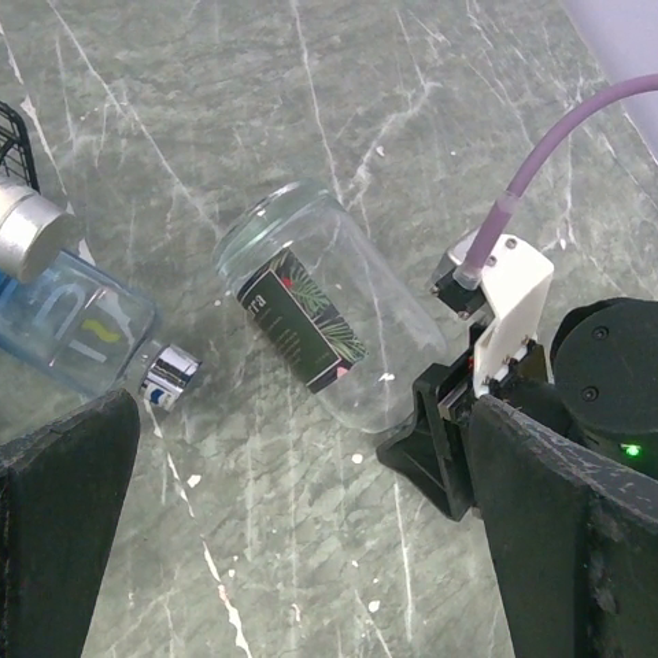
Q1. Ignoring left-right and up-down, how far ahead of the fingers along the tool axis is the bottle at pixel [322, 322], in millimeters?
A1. approximately 141 millimeters

